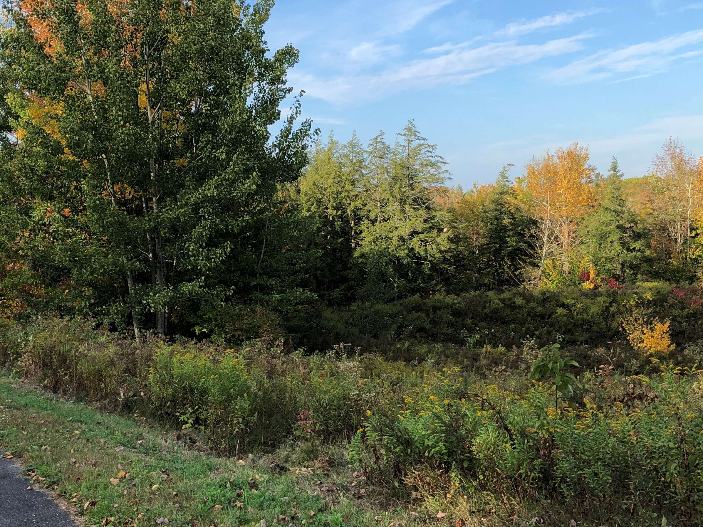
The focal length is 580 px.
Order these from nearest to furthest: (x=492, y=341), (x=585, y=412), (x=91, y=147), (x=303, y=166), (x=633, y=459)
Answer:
(x=633, y=459) < (x=585, y=412) < (x=91, y=147) < (x=303, y=166) < (x=492, y=341)

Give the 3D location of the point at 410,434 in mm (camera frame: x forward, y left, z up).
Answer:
(5768, -557, -1653)

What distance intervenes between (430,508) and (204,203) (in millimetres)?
11454

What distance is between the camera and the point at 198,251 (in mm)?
14968

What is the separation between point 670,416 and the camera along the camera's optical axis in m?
4.85

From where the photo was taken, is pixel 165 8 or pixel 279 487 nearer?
pixel 279 487

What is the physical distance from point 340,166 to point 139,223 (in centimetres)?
2936

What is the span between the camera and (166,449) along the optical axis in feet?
24.1

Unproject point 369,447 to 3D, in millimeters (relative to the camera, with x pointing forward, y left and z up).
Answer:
(6215, -169, -1919)

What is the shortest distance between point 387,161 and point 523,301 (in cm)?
1621

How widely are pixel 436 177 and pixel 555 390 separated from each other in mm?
33922

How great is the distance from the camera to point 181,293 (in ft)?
49.4

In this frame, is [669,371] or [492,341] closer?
[669,371]

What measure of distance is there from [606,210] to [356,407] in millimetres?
35811

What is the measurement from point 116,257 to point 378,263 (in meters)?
23.0

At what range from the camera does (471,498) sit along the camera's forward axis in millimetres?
5293

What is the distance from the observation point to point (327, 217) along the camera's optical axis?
41149 mm

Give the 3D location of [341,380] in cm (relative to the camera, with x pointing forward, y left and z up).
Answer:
(849, 16, -168)

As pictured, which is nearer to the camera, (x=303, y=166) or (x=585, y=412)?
(x=585, y=412)

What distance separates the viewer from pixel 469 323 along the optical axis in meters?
26.0

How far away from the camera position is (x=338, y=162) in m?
42.9

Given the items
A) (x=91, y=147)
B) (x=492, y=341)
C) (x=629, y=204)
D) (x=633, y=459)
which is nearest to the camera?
(x=633, y=459)

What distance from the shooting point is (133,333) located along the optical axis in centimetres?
1601
